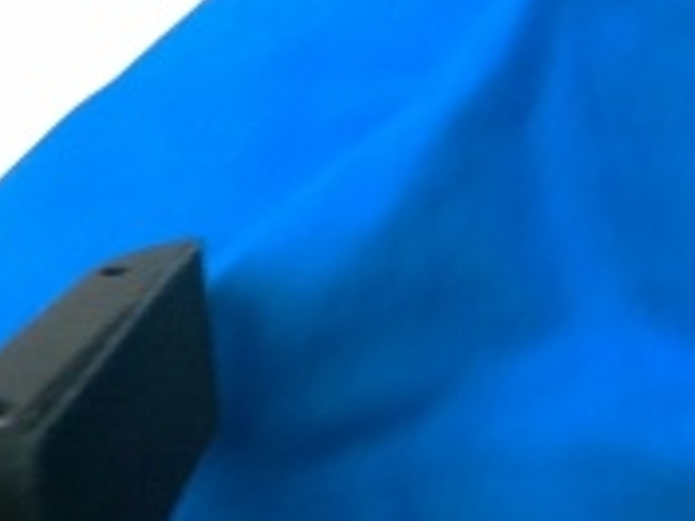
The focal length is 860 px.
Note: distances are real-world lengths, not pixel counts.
[INFO] the spot at <84, 211> distance from the spot at <238, 515>: 0.07 m.
[INFO] the spot at <171, 254> distance from the spot at <542, 151>: 0.05 m.
[INFO] the spot at <385, 499> distance from the spot at <155, 238>: 0.06 m.
[INFO] the spot at <238, 515> depth (from camera): 0.10 m.
[INFO] the spot at <155, 238> behind the spot at <306, 321> (depth): 0.03 m.
